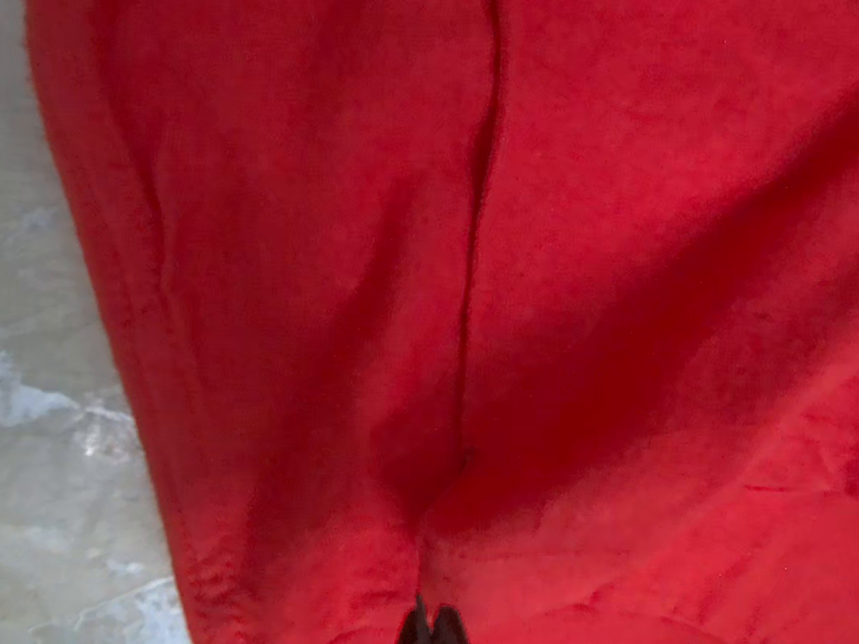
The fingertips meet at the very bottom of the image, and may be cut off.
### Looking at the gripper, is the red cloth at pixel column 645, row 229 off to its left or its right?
Right.

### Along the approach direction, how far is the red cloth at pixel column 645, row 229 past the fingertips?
0.055 m.

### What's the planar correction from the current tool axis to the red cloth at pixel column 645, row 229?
0.050 m right, 0.053 m up.

